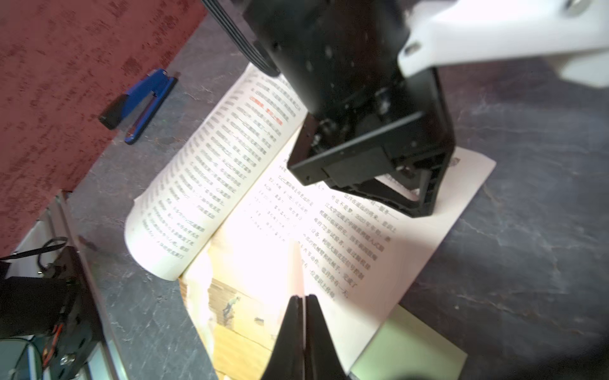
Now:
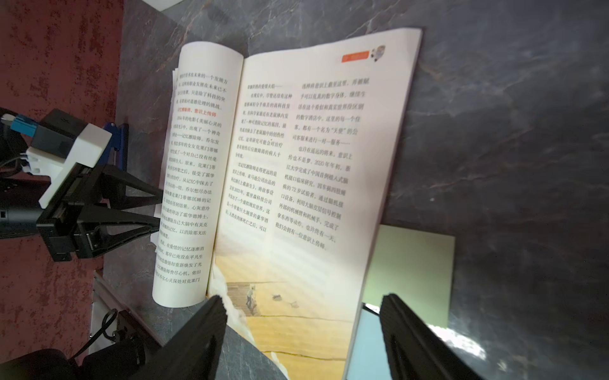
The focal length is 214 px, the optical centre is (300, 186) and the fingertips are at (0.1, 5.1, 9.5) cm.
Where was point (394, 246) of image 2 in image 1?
[404, 331]
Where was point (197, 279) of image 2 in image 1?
[181, 256]
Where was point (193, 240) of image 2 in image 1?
[200, 217]
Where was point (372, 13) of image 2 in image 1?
[457, 126]
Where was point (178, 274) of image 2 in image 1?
[168, 240]
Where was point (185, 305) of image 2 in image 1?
[156, 274]
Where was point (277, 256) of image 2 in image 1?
[278, 280]
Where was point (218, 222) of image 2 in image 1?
[229, 214]
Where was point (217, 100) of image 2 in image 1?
[289, 113]
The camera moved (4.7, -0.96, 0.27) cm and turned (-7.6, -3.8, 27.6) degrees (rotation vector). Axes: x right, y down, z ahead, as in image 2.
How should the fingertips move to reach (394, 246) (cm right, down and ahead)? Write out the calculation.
Same point in image 1: (404, 331)
Lens distortion: small
With the camera's turn undone = (404, 331) rotated by (7.6, 3.8, -27.6) degrees = (463, 234)
Parallax in x = 463 - 394 = 69 px
Pixels from centre = 463 - 300 = 163 px
Depth = (focal length * move right - pixels from centre * move ahead) / parallax = (214 * 4.7 - 163 * 0.27) / 69 = (1005.8 - 44.01) / 69 = 961.79 / 69 = 13.9 cm
Right of the camera ≈ 6.2 cm
Down from the camera ≈ 3.6 cm
From the fingertips = (right, down, depth) - fingertips = (6.2, 3.6, 13.9) - (0.1, 5.1, 9.5) = (6.1, -1.5, 4.4) cm
Between the fingers? no
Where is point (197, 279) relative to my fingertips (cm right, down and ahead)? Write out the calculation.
Same point in image 1: (181, 256)
Lens distortion: small
With the camera's turn undone = (181, 256) rotated by (7.6, 3.8, -27.6) degrees = (239, 265)
Parallax in x = 239 - 197 = 42 px
Pixels from centre = 239 - 300 = -61 px
Depth = (focal length * move right - pixels from centre * move ahead) / parallax = (214 * 4.7 - (-61) * 0.27) / 42 = (1005.8 - (-16.47)) / 42 = 1022.27 / 42 = 24.3 cm
Right of the camera ≈ -11.7 cm
Down from the camera ≈ 9.8 cm
From the fingertips = (right, down, depth) - fingertips = (-11.7, 9.8, 24.3) - (0.1, 5.1, 9.5) = (-11.8, 4.7, 14.8) cm
Between the fingers? no
